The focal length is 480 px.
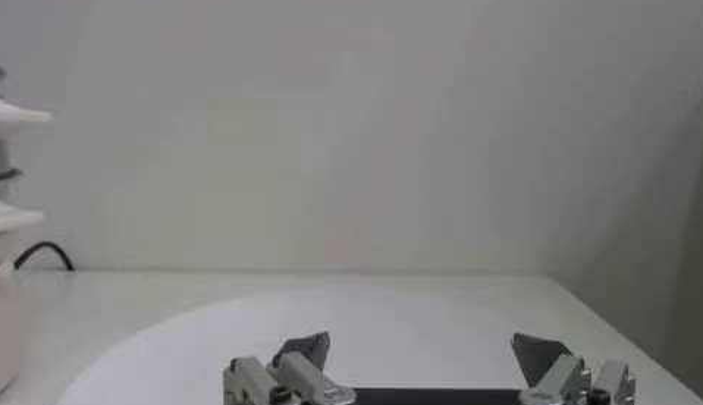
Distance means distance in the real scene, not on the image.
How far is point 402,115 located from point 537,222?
0.742ft

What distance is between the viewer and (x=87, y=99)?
61.8cm

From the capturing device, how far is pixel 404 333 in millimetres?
433

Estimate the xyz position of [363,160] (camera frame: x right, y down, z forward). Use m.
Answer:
(0.017, -0.052, 0.608)

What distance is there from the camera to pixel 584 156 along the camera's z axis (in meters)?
0.60

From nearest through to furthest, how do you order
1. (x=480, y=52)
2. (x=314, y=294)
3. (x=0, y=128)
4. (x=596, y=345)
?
(x=0, y=128)
(x=596, y=345)
(x=314, y=294)
(x=480, y=52)

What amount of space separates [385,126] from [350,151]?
0.176 ft

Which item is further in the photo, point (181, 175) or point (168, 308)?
point (181, 175)

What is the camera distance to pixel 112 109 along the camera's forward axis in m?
0.62

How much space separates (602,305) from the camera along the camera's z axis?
2.069ft

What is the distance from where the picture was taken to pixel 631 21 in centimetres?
57.0

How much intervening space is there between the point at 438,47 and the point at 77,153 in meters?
0.46

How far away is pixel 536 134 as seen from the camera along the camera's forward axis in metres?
0.60

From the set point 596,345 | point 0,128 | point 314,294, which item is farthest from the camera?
point 314,294

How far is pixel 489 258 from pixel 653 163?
0.821 ft

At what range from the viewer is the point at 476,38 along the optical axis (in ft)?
1.90

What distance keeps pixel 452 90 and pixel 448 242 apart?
0.19m

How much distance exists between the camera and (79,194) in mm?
628

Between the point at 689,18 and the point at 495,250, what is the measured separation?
1.233ft

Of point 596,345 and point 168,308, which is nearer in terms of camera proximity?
point 596,345

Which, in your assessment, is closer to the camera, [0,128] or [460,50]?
[0,128]

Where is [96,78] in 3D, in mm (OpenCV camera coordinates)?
(-303, -147, 615)

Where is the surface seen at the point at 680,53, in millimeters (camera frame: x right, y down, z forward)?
(415, -189, 574)
